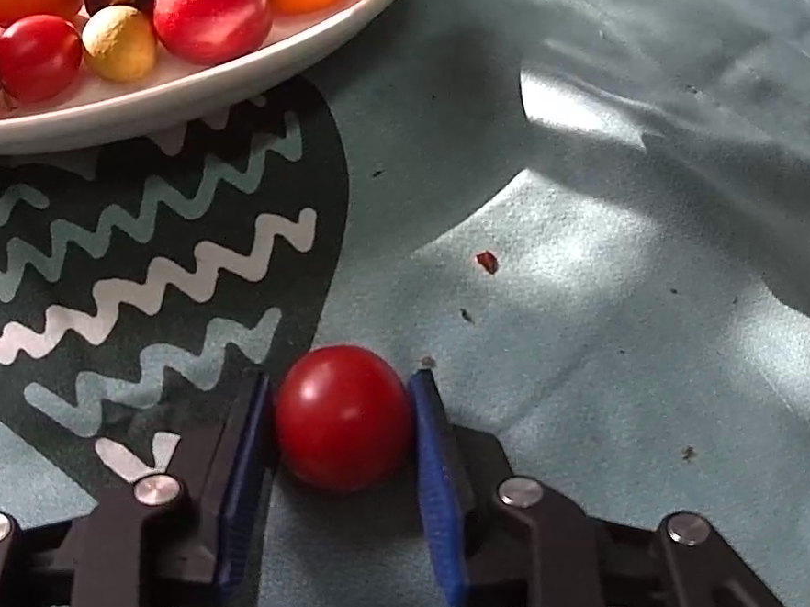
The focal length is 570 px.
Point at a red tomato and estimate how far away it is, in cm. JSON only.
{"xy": [342, 428], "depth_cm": 10.5}
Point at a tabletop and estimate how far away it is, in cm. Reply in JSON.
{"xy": [612, 227], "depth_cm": 15.6}
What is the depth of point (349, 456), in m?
0.105
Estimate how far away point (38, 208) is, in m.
0.157
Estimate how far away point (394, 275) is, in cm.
14.9
